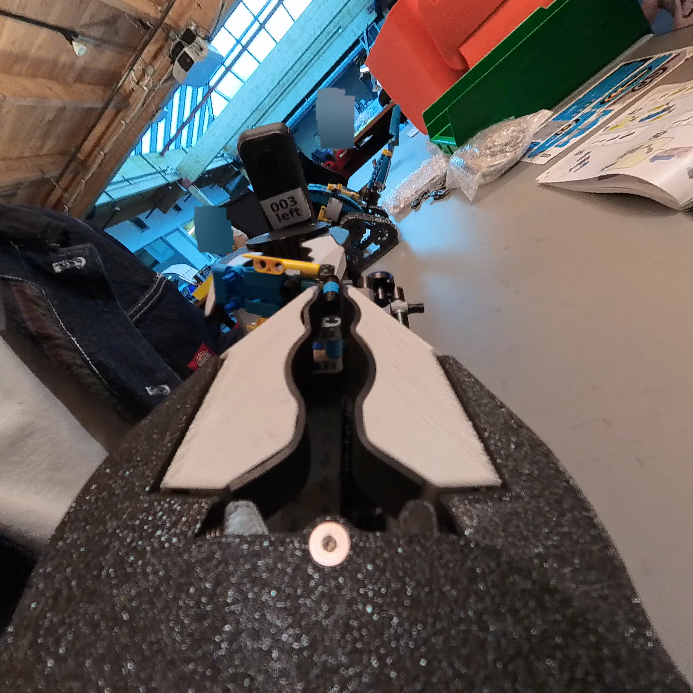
Of point 622,25 and point 481,456, the more remote from the camera is point 622,25.
The z-distance from the camera to point 556,441 is 0.179m.
The depth of point 55,590 is 0.051m.
